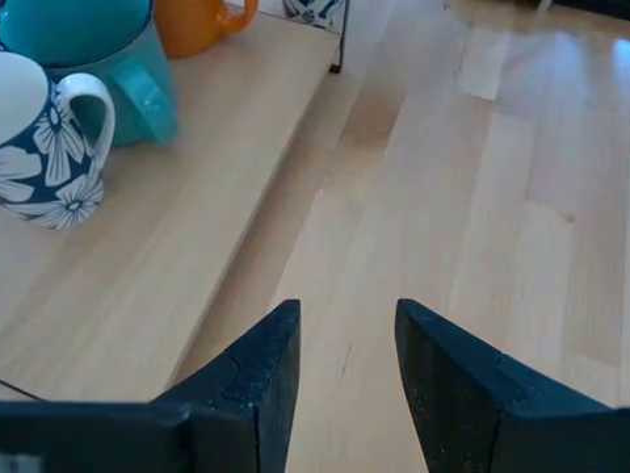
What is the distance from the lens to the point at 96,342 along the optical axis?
282 millimetres

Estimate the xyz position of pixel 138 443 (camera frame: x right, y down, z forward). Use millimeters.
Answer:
(-15, 17, 35)

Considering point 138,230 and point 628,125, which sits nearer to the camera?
point 138,230

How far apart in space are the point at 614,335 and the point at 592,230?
9.7 cm

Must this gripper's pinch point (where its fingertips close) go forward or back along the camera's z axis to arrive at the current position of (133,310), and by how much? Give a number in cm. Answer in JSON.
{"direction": "forward", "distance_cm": 18.4}

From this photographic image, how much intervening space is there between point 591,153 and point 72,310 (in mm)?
490

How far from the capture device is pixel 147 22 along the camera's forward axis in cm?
29.3

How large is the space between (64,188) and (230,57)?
0.206m

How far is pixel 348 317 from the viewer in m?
0.347

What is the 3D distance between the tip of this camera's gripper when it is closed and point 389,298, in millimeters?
254

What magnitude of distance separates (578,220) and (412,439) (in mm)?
254

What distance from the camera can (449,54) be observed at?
0.488 m

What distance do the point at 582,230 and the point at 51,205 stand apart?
440 millimetres

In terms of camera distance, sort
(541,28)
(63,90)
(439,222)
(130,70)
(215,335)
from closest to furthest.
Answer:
(63,90)
(130,70)
(215,335)
(439,222)
(541,28)

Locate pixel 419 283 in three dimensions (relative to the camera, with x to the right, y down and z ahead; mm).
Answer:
(88, 40, 363)

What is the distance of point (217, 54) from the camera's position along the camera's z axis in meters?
0.408

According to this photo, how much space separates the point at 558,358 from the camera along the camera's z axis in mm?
339

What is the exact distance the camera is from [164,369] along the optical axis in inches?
10.90

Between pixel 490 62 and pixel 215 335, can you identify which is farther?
pixel 490 62

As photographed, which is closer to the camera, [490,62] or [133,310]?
[133,310]

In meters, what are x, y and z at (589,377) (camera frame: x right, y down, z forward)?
(0.216, 0.111, 0.333)

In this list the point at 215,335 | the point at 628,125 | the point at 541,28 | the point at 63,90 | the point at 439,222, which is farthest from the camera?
the point at 541,28

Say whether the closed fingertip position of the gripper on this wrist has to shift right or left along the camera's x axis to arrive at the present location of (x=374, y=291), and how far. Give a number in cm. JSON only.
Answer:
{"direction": "right", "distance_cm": 4.2}

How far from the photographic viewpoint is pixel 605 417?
4.1cm

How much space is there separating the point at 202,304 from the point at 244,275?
0.065m

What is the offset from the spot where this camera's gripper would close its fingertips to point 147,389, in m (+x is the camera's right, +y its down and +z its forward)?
(-0.116, 0.079, 0.161)

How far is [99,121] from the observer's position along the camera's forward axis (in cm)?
29.6
